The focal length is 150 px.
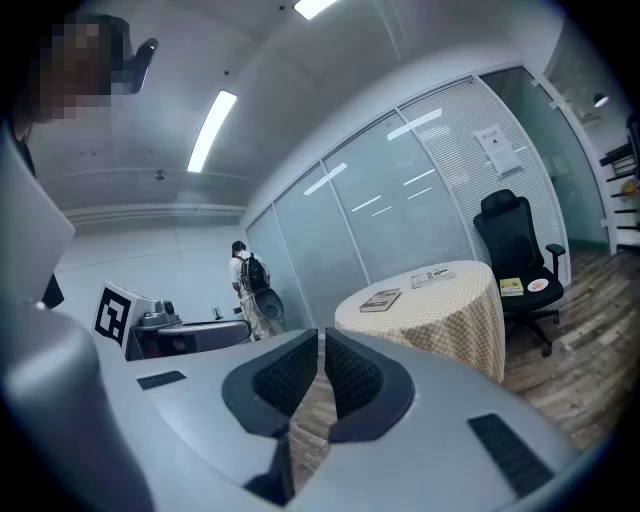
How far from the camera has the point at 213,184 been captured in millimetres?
2382

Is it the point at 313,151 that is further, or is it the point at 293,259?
the point at 293,259

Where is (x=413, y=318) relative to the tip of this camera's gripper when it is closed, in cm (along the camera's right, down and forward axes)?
(36.2, 18.9, 40.3)

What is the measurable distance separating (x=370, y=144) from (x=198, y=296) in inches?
132.55

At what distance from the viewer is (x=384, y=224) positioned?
1479 mm

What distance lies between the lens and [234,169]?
2513 mm

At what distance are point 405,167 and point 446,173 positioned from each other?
1.299 feet

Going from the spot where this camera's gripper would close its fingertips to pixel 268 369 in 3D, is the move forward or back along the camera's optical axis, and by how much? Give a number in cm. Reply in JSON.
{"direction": "back", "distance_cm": 4.7}

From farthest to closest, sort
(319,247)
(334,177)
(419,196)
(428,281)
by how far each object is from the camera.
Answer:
(319,247), (334,177), (419,196), (428,281)

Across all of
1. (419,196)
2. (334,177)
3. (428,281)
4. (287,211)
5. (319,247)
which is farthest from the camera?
(287,211)

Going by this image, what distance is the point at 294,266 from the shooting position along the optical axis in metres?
2.30

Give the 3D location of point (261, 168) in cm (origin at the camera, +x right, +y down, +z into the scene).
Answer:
(-110.2, -160.7, 244.0)

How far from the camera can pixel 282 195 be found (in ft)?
7.40

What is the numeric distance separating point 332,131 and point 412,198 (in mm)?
1308

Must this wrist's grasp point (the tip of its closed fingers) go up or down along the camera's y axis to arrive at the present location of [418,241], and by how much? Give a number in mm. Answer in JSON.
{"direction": "up", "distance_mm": 194}

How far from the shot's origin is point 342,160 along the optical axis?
1625mm

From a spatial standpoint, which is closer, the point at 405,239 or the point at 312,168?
the point at 405,239

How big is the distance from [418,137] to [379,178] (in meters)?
0.59

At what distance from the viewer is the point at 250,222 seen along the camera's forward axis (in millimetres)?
2842

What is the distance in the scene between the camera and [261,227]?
2.68m

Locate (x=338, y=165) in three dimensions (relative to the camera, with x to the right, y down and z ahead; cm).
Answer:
(20.3, -109.7, 166.4)

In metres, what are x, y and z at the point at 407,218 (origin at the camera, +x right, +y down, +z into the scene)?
(0.837, -0.368, 1.340)

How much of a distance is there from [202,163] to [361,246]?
7.489ft

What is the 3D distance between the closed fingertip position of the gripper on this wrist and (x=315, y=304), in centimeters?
216.9

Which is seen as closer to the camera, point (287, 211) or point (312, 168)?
point (312, 168)

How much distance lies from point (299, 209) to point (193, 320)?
8.201 ft

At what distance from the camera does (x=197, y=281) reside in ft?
7.22
